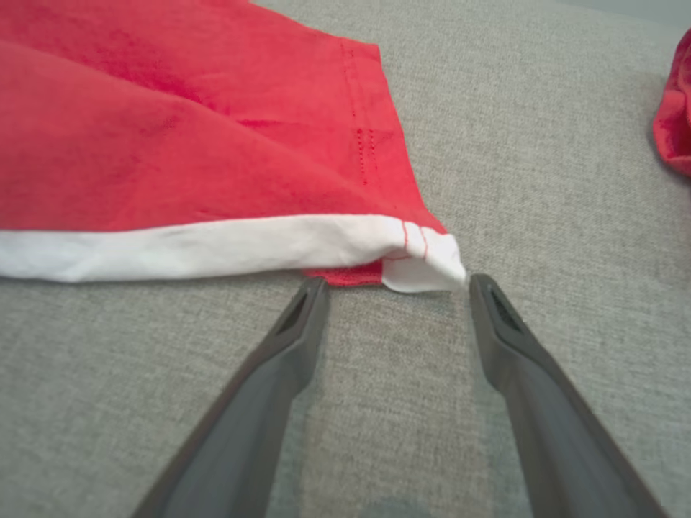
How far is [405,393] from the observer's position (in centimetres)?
9.4

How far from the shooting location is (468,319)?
10.2 cm

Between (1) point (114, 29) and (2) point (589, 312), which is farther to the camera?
(1) point (114, 29)

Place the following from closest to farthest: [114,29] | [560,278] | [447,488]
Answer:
[447,488], [560,278], [114,29]

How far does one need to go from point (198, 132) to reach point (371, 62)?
9.3cm

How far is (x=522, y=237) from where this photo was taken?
11.5 cm

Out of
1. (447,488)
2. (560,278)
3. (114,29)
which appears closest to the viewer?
(447,488)

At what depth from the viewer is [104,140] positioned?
10.8cm

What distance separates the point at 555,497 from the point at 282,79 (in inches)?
6.18

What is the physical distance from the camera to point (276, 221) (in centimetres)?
10.0

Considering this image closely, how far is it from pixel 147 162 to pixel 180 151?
0.033ft

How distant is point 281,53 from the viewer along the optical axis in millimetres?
152

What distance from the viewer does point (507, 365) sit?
0.248ft

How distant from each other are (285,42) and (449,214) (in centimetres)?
10.5

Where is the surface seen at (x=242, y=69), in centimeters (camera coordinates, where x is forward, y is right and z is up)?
(14.3, -4.0, 7.5)

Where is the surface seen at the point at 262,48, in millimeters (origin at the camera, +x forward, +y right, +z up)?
(150, -34, 87)

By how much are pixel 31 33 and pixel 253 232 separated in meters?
0.121

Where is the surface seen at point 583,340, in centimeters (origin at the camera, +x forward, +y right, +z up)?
(9.6, 6.9, -2.4)

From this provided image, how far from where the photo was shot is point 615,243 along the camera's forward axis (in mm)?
111

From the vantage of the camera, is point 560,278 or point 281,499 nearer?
point 281,499

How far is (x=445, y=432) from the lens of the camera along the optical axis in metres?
0.088

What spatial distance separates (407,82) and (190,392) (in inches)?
6.01

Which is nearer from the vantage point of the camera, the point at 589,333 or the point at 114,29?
the point at 589,333
